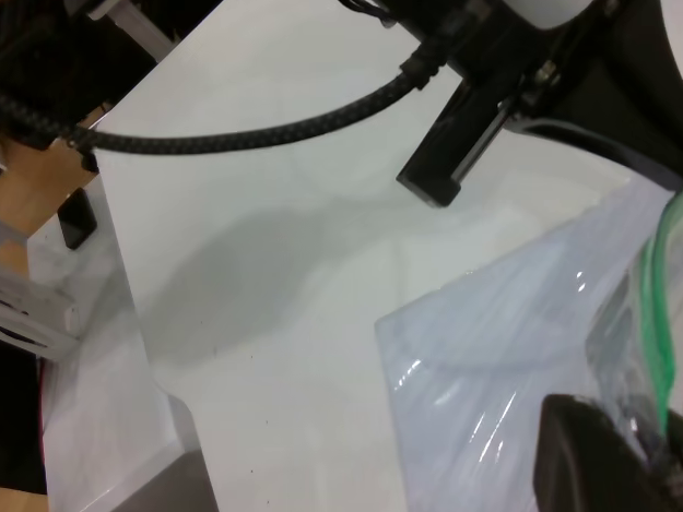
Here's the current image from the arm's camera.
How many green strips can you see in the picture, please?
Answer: There is one green strip.
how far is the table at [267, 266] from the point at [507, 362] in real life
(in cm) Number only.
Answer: 21.1
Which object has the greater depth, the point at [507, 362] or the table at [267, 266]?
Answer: table
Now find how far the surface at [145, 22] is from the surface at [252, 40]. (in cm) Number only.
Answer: 67.0
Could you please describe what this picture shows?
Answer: A black robotic arm with a braided cable reaches over a white tabletop, near a clear plastic item with a green strip, while a dark gripper is partly visible at the lower right.
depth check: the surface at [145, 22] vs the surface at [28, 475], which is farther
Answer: surface at [145, 22]
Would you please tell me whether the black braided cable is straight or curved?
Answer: The black braided cable is curved.
